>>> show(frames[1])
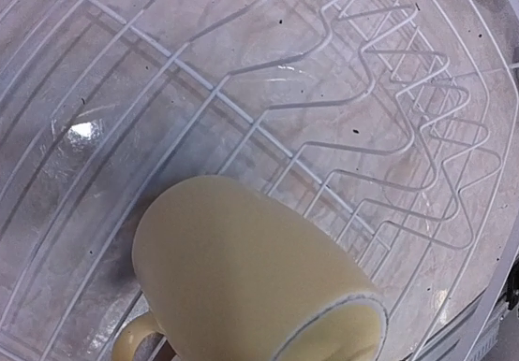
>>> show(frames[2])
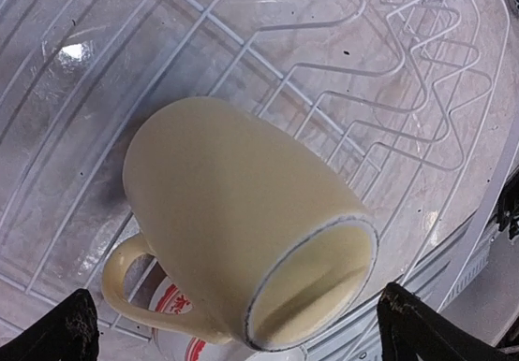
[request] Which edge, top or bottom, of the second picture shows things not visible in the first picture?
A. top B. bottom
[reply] B
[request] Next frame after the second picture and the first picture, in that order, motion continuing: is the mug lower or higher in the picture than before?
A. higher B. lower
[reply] B
